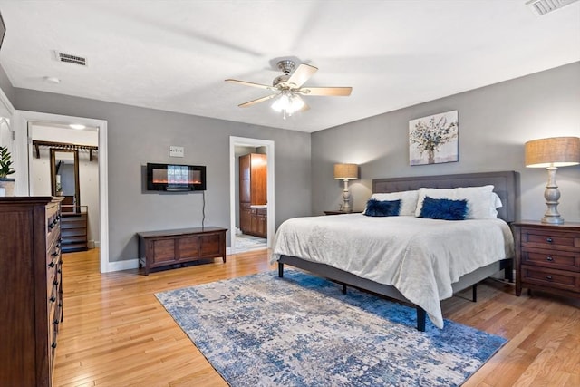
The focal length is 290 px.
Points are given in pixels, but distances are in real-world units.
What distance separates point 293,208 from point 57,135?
4.95m

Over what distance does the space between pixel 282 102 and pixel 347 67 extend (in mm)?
806

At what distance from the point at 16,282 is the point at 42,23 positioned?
213cm

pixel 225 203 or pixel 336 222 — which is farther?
pixel 225 203

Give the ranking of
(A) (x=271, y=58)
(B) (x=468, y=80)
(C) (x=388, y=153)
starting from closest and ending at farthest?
(A) (x=271, y=58)
(B) (x=468, y=80)
(C) (x=388, y=153)

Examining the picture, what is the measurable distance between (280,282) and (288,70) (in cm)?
249

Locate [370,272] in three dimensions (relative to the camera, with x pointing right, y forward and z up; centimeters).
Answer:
(74, 270, -73)

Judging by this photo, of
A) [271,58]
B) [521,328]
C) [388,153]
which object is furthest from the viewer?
[388,153]

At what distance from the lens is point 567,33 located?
259 centimetres

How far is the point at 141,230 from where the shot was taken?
180 inches

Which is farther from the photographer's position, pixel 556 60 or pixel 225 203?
pixel 225 203

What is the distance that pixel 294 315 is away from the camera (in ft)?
8.82

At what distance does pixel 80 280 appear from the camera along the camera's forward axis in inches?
153

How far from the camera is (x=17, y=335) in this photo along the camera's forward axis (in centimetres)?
139

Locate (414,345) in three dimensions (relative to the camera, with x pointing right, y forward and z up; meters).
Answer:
(0.91, 2.15, -1.12)

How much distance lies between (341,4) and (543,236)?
2944 mm

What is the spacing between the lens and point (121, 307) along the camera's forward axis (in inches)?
116

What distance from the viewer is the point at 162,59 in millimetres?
2975

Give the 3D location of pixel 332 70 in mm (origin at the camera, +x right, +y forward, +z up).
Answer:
(470, 3277, 1374)

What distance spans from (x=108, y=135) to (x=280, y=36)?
3.16 m

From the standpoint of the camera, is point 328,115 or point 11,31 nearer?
point 11,31

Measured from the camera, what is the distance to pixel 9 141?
11.2 feet

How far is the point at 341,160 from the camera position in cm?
602
